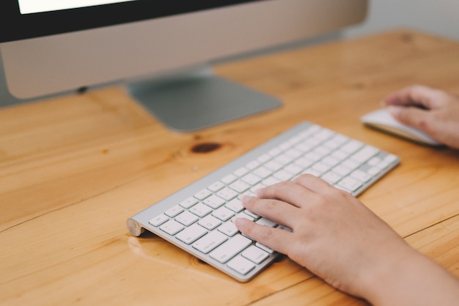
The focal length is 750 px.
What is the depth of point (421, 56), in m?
1.118
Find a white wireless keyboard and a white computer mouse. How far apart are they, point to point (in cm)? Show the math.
White wireless keyboard: pixel (248, 175), depth ≈ 74.8 cm
White computer mouse: pixel (397, 127), depth ≈ 84.7 cm
Offset in the image plane ≈ 17.9 cm
Depth offset = 84.7 - 74.8 = 9.9 cm
Straight-line distance = sqrt(offset in the image plane^2 + depth offset^2) = sqrt(17.9^2 + 9.9^2) = 20.5 cm
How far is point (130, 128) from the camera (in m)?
0.894
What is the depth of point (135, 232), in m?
0.691
